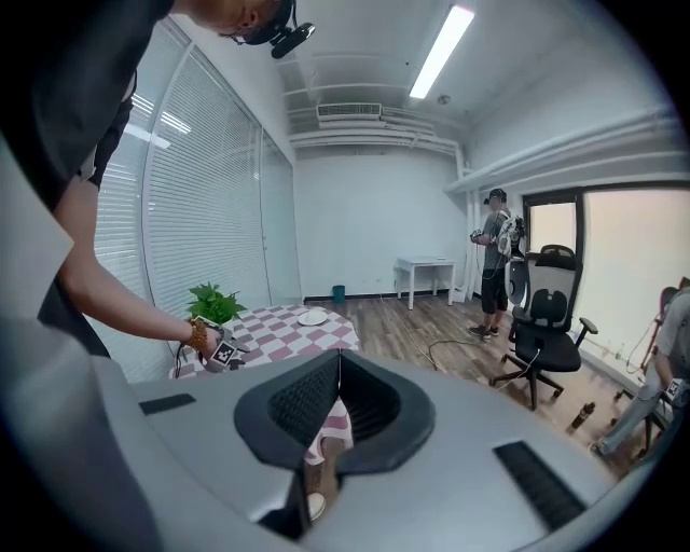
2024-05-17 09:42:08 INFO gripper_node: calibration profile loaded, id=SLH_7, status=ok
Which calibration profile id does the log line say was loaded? SLH_7
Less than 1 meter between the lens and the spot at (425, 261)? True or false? False
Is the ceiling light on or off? It's on.
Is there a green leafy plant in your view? Yes, there is.
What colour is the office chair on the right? The office chair is black.
